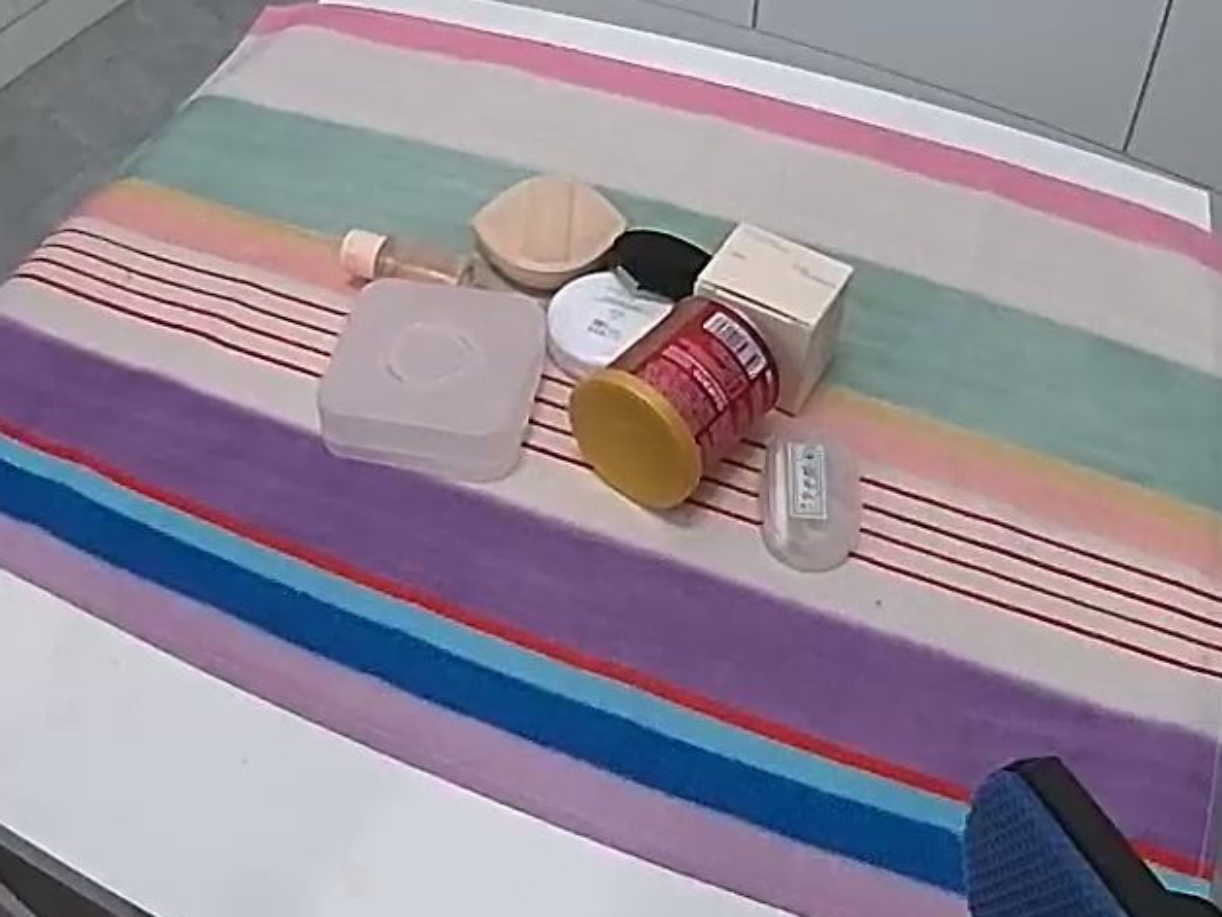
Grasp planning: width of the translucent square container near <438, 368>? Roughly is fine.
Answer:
8 centimetres
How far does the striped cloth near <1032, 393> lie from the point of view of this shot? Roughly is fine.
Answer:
48 centimetres
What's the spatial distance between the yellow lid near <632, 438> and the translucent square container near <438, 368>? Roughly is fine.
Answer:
9 centimetres
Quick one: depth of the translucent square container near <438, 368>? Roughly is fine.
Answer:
47 centimetres
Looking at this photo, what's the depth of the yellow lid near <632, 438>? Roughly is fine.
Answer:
43 centimetres
